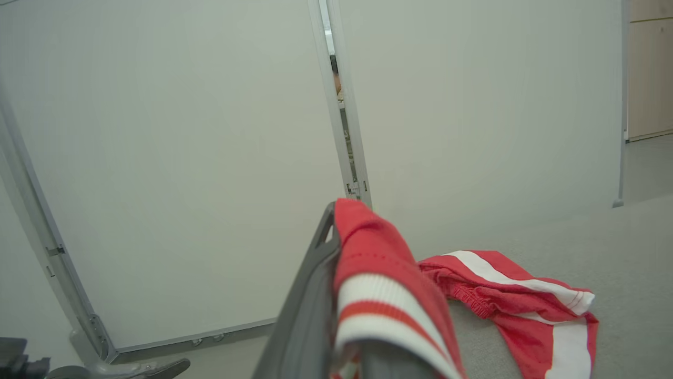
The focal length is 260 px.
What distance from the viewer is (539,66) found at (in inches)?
31.74

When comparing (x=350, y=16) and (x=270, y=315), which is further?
(x=270, y=315)

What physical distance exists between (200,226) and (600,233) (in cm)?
103.1

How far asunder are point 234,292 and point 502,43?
3.940 feet

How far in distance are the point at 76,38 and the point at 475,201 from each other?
52.37 inches

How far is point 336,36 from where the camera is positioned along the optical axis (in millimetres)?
761

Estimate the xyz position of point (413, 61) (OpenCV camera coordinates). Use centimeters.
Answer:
(24.0, -39.1, 78.4)

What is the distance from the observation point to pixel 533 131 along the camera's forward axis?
2.769 ft

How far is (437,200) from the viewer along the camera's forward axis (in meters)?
0.869

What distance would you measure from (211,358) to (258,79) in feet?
3.123

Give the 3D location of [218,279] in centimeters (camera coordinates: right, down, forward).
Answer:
(-39.8, 31.0, 87.6)

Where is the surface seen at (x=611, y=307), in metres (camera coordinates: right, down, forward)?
(0.369, 0.158, 0.323)

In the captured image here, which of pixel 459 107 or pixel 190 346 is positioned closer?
pixel 459 107

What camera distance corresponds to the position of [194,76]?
2.459ft

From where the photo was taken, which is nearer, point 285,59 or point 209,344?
point 285,59

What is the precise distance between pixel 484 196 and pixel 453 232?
164 millimetres

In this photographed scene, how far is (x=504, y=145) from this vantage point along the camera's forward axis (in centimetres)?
84.8

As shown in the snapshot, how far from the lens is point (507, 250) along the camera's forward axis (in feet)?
1.688

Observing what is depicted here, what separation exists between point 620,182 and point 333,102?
1.088m

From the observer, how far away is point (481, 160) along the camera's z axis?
85.2 centimetres

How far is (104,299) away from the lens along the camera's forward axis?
0.860 metres
